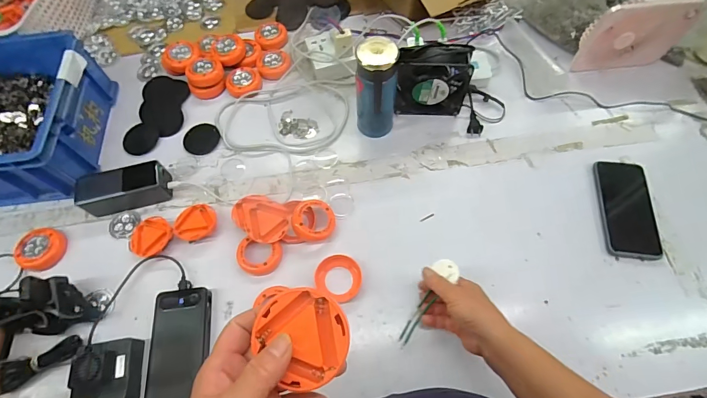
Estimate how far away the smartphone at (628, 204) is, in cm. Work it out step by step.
Edge pixels: (619, 162), (636, 258)
True span across the view ≈ 15.1 cm
Apparent span = √((636 − 619)² + (258 − 162)²) = 97 px
Focal length ≈ 360 px
Depth = focal length × true span / apparent span = 360 × 15.1 / 97 = 56.0 cm
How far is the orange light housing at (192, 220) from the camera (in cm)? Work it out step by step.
Edge pixels: (173, 224), (216, 224)
True span across the view ≈ 6.9 cm
Apparent span = 216 − 173 = 43 px
Depth = focal length × true span / apparent span = 360 × 6.9 / 43 = 57.8 cm
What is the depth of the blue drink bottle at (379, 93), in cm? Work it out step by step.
Edge pixels: (377, 36), (377, 137)
True span across the view ≈ 16.2 cm
Apparent span = 137 − 36 = 101 px
Depth = focal length × true span / apparent span = 360 × 16.2 / 101 = 57.7 cm
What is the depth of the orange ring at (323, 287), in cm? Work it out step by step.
Edge pixels: (338, 254), (338, 303)
True span across the view ≈ 7.1 cm
Apparent span = 303 − 254 = 49 px
Depth = focal length × true span / apparent span = 360 × 7.1 / 49 = 52.2 cm
